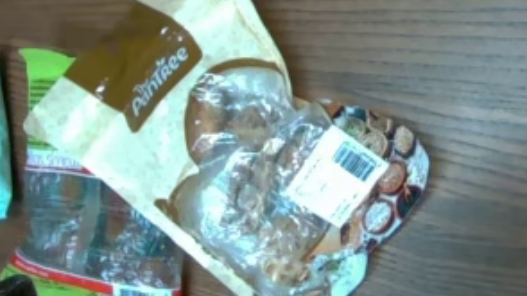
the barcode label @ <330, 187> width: 0.039m.
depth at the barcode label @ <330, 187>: 0.334m.
